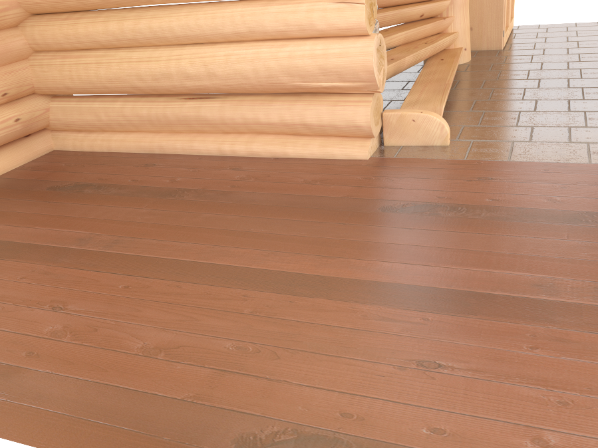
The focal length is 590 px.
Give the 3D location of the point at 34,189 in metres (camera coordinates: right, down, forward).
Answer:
(-2.05, -0.27, 4.62)

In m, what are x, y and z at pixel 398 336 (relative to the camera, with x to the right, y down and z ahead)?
(0.42, 0.47, 2.46)

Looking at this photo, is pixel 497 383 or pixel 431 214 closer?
pixel 497 383

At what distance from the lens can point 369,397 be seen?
84.8 inches

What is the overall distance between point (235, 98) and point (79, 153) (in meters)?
1.63

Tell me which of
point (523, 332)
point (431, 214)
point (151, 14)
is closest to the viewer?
point (523, 332)

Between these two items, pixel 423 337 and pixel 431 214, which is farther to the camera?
pixel 431 214

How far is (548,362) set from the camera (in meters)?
2.21

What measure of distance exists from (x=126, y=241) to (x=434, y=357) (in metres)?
2.07

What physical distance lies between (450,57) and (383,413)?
5.33 m

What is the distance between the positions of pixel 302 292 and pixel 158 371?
2.54 feet

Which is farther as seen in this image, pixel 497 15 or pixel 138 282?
pixel 497 15

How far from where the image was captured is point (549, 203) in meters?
3.42

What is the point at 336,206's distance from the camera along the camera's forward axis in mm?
3720

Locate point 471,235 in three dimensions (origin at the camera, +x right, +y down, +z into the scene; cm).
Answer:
(94, 6, 318)

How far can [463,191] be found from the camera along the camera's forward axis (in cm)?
371

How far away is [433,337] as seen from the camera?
7.94ft

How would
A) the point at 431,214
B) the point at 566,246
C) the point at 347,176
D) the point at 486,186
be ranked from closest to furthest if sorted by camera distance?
the point at 566,246, the point at 431,214, the point at 486,186, the point at 347,176

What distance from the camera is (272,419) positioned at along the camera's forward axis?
6.92ft

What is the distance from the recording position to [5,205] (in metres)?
4.39

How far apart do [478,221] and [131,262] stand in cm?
197

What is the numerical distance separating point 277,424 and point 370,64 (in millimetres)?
2762

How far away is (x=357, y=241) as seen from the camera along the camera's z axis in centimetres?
326
